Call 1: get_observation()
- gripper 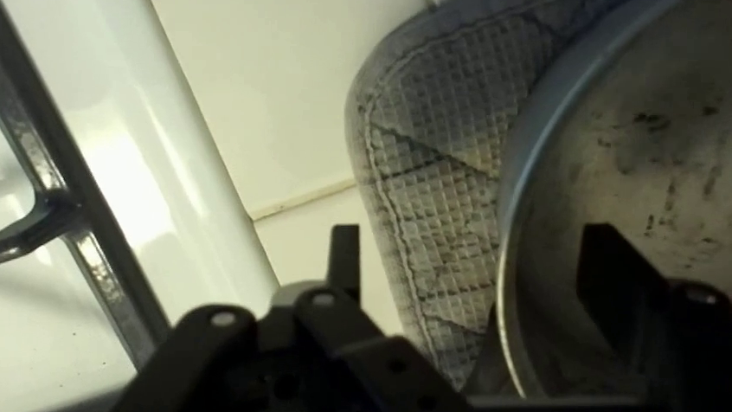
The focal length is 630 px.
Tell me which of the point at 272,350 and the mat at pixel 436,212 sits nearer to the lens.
Should be the point at 272,350.

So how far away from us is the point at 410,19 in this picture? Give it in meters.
0.198m from the camera.

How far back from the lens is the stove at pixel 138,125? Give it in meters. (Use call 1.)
Its depth is about 0.209m.

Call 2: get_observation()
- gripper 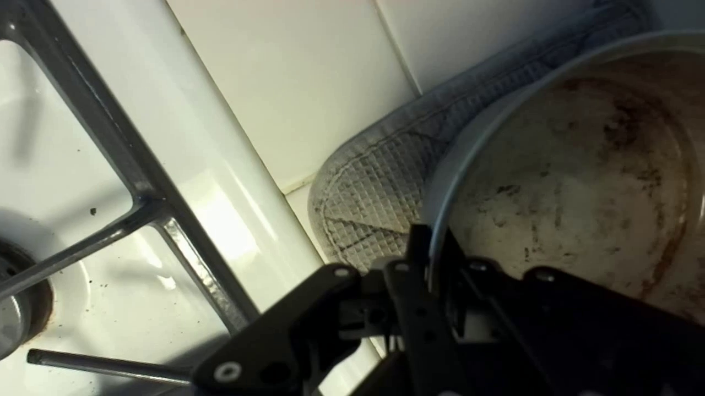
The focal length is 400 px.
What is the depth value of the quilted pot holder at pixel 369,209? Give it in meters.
I'd say 0.197m.

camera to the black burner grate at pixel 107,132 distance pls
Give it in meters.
The depth is 0.187m.

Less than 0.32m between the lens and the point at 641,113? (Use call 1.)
Yes.

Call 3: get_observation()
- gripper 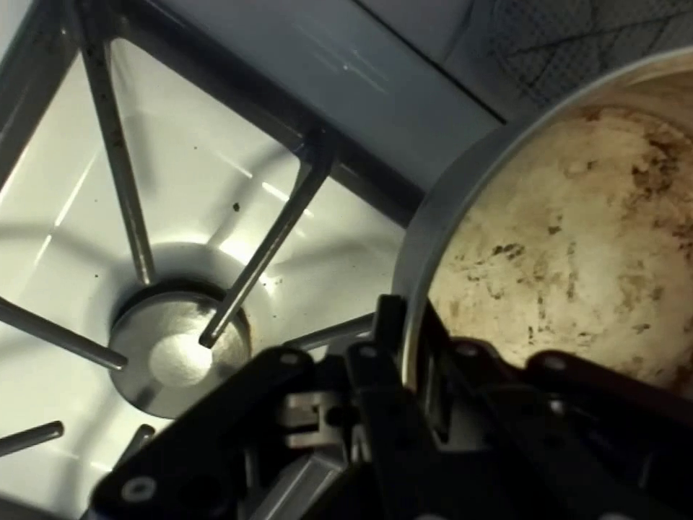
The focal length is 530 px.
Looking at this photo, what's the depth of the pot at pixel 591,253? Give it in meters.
0.201m, roughly.

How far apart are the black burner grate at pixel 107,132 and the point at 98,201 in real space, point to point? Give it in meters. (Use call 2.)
It comes to 0.058m.

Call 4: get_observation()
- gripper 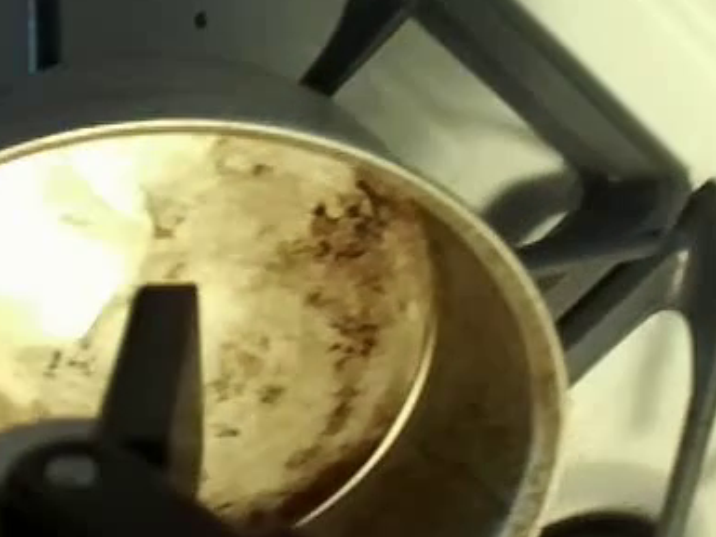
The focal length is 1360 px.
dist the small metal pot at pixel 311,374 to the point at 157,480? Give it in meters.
I'd say 0.217m.

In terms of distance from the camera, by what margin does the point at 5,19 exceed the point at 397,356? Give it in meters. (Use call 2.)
Just about 0.075m.

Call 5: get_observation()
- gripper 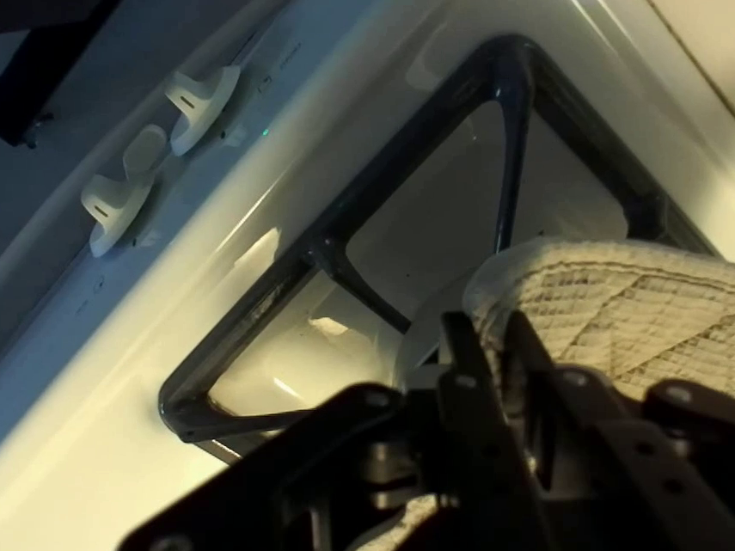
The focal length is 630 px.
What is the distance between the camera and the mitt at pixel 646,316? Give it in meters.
Roughly 0.173m from the viewpoint.

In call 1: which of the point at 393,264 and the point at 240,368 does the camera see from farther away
Looks like the point at 393,264.

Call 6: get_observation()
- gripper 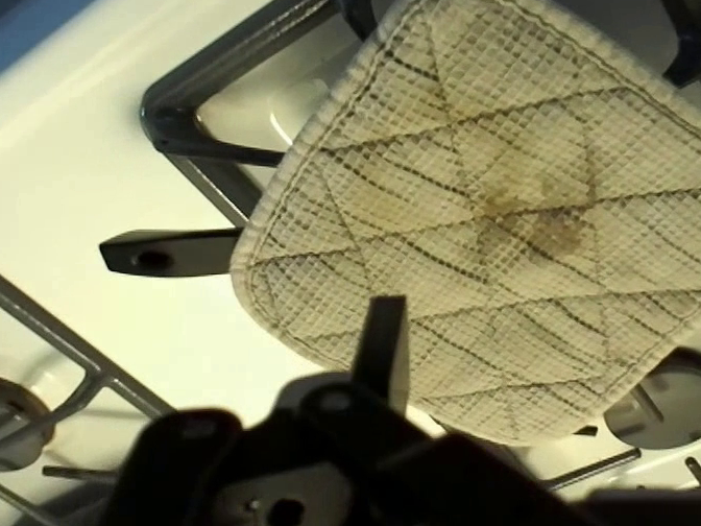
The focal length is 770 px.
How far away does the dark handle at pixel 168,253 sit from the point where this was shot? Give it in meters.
Around 0.352m.

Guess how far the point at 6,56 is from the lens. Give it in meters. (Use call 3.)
0.190m from the camera.

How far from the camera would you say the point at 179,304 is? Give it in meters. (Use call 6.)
It's about 0.486m away.

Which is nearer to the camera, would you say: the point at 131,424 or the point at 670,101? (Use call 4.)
The nearer one is the point at 131,424.

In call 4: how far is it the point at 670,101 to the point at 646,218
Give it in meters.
Estimated: 0.031m.

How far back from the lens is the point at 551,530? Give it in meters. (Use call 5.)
0.080m.

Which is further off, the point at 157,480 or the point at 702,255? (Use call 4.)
Probably the point at 702,255.

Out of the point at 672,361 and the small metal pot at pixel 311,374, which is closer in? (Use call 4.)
Going with the small metal pot at pixel 311,374.

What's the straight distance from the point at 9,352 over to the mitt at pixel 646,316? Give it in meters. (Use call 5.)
About 0.400m.

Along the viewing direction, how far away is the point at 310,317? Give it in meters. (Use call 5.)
The point at 310,317 sits about 0.353m away.

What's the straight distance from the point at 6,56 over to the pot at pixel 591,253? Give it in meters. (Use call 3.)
About 0.229m, straight-line.

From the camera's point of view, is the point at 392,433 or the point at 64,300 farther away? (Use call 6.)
That's the point at 64,300.

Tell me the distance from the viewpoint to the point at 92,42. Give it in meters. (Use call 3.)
Looks like 0.181m.

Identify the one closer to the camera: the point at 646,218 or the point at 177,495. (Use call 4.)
The point at 177,495 is nearer the lens.

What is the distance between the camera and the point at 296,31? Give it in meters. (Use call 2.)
It's about 0.181m away.

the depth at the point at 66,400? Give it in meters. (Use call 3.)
0.267m from the camera.

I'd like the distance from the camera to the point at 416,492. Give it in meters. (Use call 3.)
Close to 0.076m.

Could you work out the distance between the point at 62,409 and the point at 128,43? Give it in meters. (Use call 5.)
I'd say 0.888m.

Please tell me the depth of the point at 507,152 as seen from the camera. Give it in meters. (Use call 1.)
0.199m or so.

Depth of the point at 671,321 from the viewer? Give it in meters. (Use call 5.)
Close to 0.174m.

